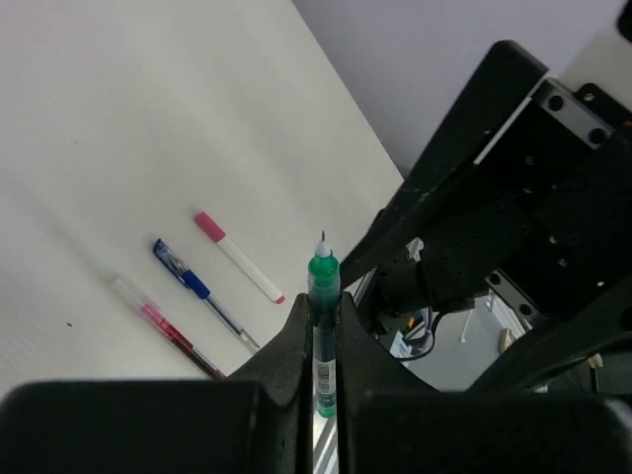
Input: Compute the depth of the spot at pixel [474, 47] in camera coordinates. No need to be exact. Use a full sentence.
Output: Relative to the camera, the spot at pixel [474, 47] sits at a depth of 27 in.
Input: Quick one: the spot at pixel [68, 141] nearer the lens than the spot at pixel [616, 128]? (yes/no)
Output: no
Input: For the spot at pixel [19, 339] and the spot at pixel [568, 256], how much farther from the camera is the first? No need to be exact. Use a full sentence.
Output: Along the viewing axis, the spot at pixel [19, 339] lies beyond the spot at pixel [568, 256] by 4 in.
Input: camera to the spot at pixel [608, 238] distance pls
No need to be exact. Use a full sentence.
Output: The scene depth at the spot at pixel [608, 238] is 6 in.
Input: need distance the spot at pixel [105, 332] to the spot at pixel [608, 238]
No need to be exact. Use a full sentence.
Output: The spot at pixel [105, 332] and the spot at pixel [608, 238] sit about 13 in from each other.
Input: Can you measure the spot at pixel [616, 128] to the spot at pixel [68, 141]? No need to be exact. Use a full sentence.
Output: Taking depth into account, the spot at pixel [616, 128] and the spot at pixel [68, 141] are 14 in apart.
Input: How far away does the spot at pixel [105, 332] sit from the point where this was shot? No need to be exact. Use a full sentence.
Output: The spot at pixel [105, 332] lies at roughly 13 in from the camera.
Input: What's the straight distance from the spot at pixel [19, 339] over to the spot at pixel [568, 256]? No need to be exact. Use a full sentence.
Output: The segment joining the spot at pixel [19, 339] and the spot at pixel [568, 256] has a length of 13 in.
